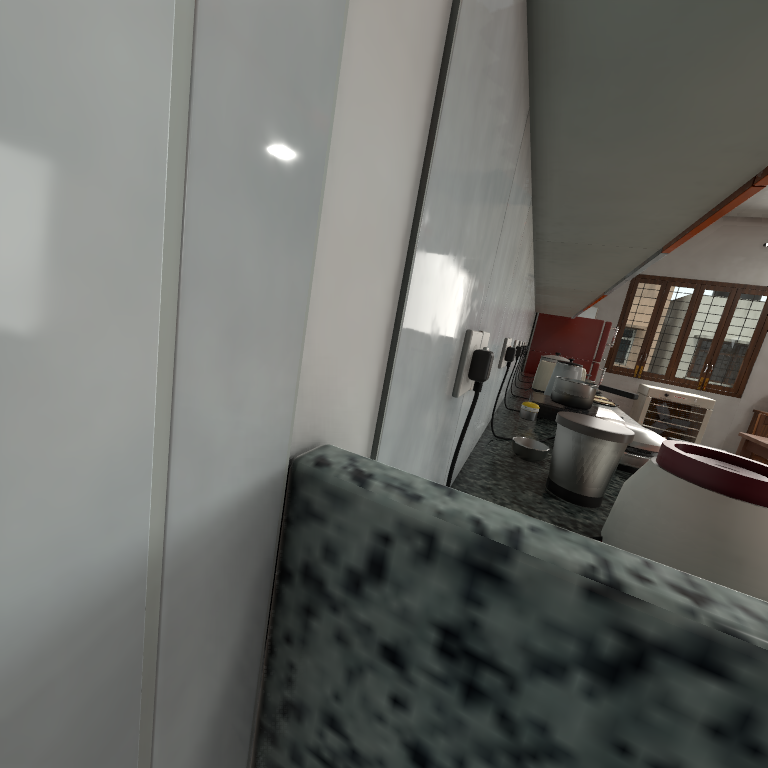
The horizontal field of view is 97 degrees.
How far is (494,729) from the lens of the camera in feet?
0.385

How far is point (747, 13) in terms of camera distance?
27.6 centimetres

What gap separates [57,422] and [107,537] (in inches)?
1.24

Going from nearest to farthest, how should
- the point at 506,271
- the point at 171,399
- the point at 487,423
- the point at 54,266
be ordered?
the point at 54,266 → the point at 171,399 → the point at 506,271 → the point at 487,423

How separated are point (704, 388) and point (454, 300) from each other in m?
5.265

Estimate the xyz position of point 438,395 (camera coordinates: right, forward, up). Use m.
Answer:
(0.057, 0.353, -0.012)

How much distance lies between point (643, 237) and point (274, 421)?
3.317 ft

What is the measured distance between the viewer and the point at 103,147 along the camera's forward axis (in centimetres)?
6.1

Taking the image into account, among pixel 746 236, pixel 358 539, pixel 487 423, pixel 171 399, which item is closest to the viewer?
pixel 171 399

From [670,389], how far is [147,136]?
531.7 cm

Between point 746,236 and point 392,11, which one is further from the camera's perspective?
point 746,236

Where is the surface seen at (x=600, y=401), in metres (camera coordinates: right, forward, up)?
(1.296, 2.032, -0.105)

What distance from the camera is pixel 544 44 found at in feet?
1.107

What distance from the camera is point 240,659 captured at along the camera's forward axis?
0.458 feet

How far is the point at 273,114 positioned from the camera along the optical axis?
92mm

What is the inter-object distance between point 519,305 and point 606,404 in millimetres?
1277

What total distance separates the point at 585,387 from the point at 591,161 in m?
0.962

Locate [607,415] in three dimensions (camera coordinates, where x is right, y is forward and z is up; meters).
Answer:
(0.852, 1.294, -0.120)

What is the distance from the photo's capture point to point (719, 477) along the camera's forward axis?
0.391 meters

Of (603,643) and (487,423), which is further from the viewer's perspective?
(487,423)

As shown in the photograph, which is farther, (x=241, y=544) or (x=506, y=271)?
(x=506, y=271)

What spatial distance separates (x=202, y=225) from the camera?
0.267 feet

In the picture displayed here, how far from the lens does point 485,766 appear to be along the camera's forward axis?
0.120m
